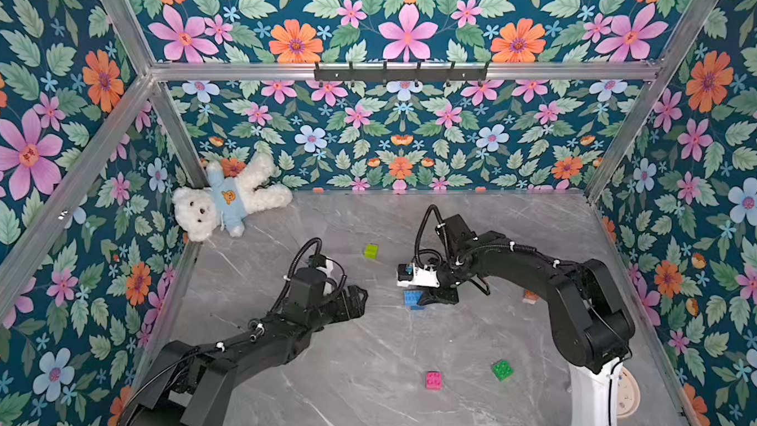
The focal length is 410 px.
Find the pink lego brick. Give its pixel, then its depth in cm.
(433, 378), 85.9 cm
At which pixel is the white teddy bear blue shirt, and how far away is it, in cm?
(226, 200), 109.7 cm
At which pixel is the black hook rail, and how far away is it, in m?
(325, 72), 0.930 m
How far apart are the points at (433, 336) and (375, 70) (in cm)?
63.0
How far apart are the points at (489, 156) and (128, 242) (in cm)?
95.0
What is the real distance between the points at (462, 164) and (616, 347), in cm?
72.3
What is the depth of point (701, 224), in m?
0.86
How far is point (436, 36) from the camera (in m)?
0.90
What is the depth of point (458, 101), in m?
1.04
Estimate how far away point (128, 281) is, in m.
0.91
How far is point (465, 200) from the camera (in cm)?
121.8
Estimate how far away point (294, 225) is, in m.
1.15
